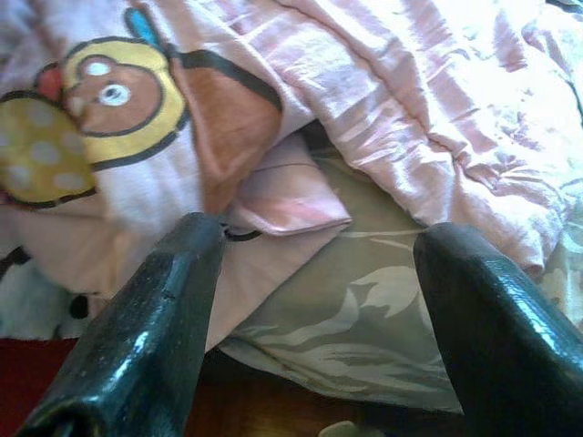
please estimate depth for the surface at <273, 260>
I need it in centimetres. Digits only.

24.3

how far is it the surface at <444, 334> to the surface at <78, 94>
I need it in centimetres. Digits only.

19.2

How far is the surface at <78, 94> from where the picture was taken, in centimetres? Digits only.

18.0

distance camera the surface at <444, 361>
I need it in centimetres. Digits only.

8.5

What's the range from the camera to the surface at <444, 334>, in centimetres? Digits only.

8.4

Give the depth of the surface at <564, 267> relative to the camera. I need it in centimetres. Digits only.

23.3

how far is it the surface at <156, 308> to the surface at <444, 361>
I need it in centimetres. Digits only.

6.6

